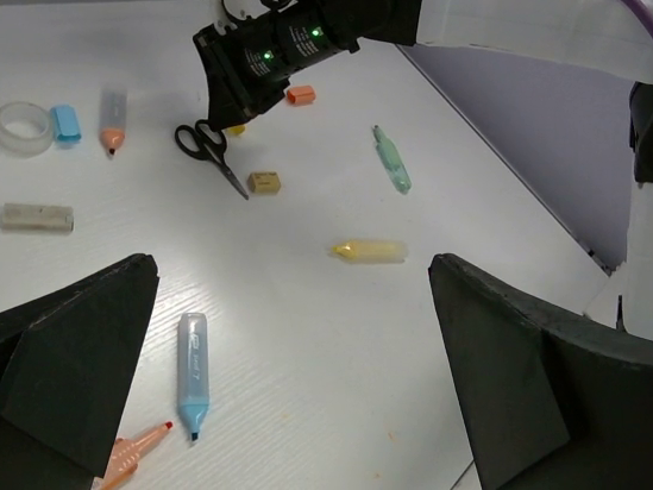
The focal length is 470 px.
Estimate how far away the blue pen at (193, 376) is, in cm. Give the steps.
Real size: about 10.2 cm
Endpoints: (193, 313), (193, 440)
Apparent size = 440 - 313 = 127 px
Depth = focal length * real size / apparent size = 470 * 10.2 / 127 = 37.7 cm
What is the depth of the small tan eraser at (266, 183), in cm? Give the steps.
Real size: about 3.6 cm
Endpoints: (247, 183), (280, 183)
Apparent size = 280 - 247 = 33 px
Depth = focal length * real size / apparent size = 470 * 3.6 / 33 = 51.3 cm
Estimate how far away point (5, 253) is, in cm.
37.9
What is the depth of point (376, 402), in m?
0.443
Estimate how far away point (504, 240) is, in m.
0.669
